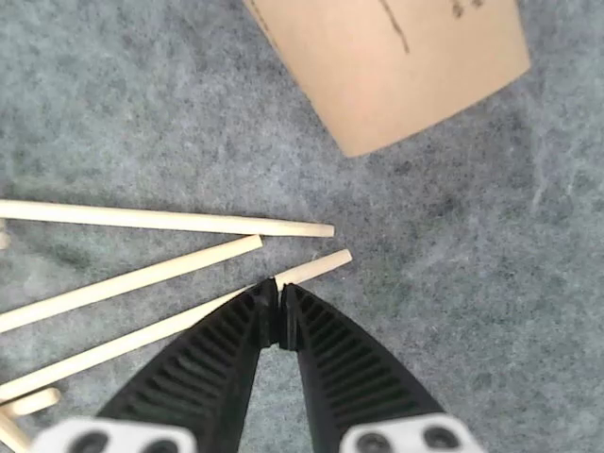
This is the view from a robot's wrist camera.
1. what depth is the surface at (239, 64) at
14.0 cm
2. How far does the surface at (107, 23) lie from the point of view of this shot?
13.7 cm
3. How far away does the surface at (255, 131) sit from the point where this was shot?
14.2 cm
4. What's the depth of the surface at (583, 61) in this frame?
14.3 cm
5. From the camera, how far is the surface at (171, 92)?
13.9 cm
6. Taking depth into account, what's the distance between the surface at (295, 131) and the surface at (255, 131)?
1.4 cm
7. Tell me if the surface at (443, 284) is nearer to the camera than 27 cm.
Yes
